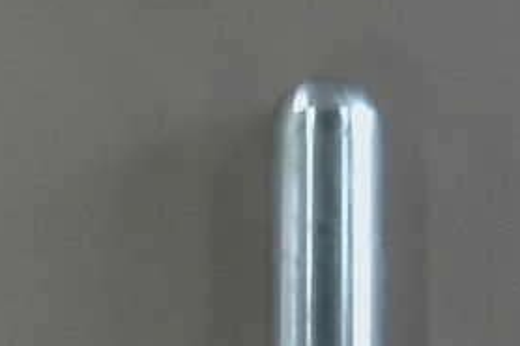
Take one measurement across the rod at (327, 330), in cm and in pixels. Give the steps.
True size ≈ 2.1 cm
Opposite edges: (276, 330), (379, 331)
Size in pixels = sqrt((379 - 276)^2 + (331 - 330)^2) = 103 px
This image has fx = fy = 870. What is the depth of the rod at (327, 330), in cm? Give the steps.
Distance from the camera = focal length * true size / size in pixels = 870 * 2.1 / 103 = 17.7 cm
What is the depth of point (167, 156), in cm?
19.6
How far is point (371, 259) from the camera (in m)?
0.183
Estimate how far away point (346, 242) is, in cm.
17.9
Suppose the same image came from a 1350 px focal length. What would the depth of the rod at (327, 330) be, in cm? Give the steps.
Distance from the camera = focal length * true size / size in pixels = 1350 * 2.1 / 103 = 27.5 cm
